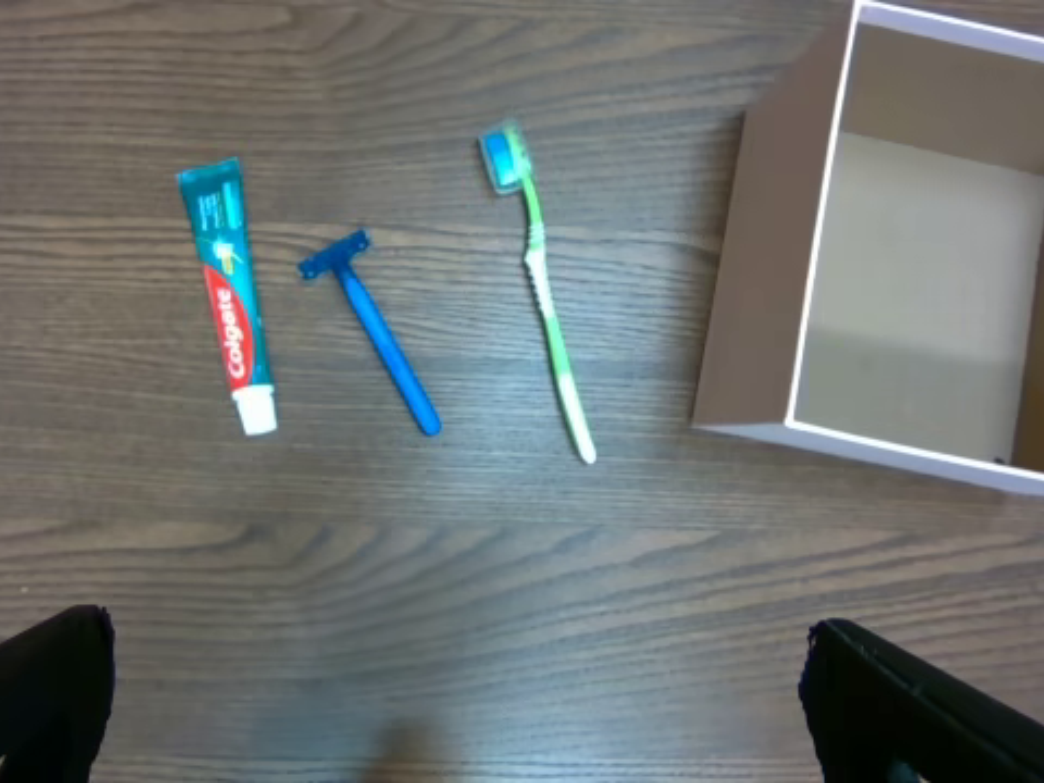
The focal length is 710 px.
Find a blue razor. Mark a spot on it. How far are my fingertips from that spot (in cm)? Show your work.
Where the fingertips would meet: at (455, 642), depth ≈ 9.5 cm
Blue razor: at (333, 259), depth ≈ 37.0 cm
Forward = object depth - fingertip depth = 37.0 - 9.5 = 27.5 cm
Right of the fingertips ≈ -6.7 cm
Down from the fingertips ≈ -10.3 cm
Straight-line distance = √(forward² + right² + down²) = √(27.5² + (-6.7)² + (-10.3)²) = 30.1 cm
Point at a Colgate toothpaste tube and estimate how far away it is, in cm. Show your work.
Pixel: (212, 185)
Opposite edges: (207, 166), (260, 433)
Apparent span = √((260 - 207)² + (433 - 166)²) = 272 px
Physical span ≈ 14.5 cm
Distance = focal length · physical span / apparent span = 710 · 14.5 / 272 = 37.8 cm
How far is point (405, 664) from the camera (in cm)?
36.9
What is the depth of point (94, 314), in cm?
37.2
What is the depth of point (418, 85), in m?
0.390
